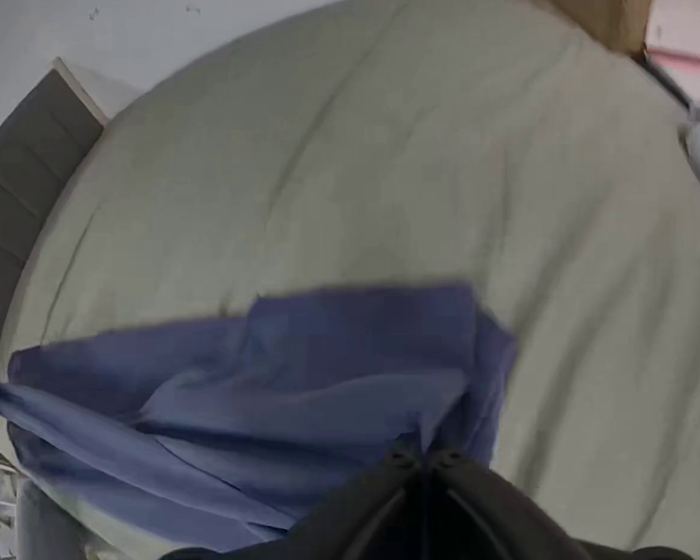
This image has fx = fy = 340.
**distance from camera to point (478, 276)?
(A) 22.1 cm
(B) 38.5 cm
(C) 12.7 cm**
(A) 22.1 cm

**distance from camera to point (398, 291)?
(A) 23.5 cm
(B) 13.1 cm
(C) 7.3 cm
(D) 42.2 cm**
(A) 23.5 cm

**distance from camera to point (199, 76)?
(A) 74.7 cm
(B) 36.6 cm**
(A) 74.7 cm

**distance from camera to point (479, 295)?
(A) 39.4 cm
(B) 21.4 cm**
(B) 21.4 cm

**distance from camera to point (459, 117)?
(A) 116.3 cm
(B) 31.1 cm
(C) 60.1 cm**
(B) 31.1 cm

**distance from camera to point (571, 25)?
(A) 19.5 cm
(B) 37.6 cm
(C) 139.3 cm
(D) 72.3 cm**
(B) 37.6 cm

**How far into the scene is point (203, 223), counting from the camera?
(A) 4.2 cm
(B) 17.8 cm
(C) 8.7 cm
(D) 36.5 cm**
(D) 36.5 cm

